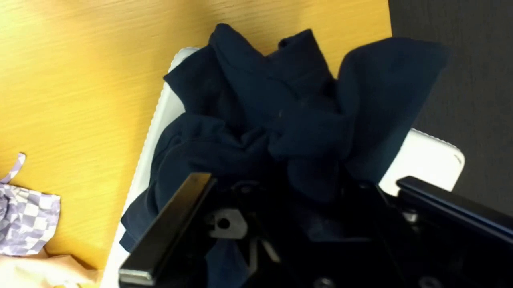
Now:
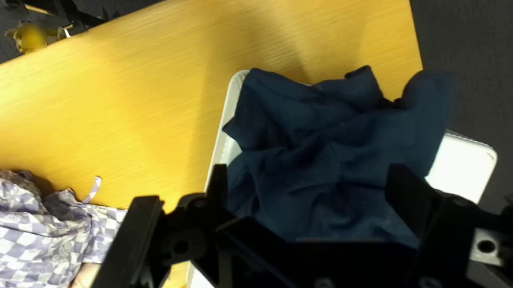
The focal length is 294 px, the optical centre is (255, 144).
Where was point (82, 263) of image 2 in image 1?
out of view
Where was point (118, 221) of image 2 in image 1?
[41, 208]
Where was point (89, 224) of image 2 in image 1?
[5, 208]
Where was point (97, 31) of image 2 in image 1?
out of view
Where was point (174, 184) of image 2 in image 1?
[114, 170]
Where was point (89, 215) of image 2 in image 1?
[6, 197]
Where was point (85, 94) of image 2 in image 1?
[16, 54]
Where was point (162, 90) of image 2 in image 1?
[108, 60]
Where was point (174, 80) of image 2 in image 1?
[124, 50]
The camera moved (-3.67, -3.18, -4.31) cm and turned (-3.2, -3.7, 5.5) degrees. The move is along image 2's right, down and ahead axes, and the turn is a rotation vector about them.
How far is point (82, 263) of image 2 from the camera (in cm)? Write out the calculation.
Match in image 1: out of view, so can't triangulate
Depth ≈ 45.1 cm
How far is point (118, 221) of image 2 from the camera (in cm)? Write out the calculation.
Match in image 1: (41, 208)
Lens distortion: small
With the camera's turn undone = (41, 208) rotated by (3.2, 3.7, -5.5) degrees = (77, 207)
Parallax in x = 77 - 118 = -41 px
Pixels from centre = 77 - 255 = -178 px
Depth = (focal length · move right - pixels from centre · move ahead) / parallax = (294 · (-3.67) - (-178) · (-4.31)) / (-41) = (-1078.98 - 767.18) / (-41) = -1846.16 / (-41) = 45.0 cm
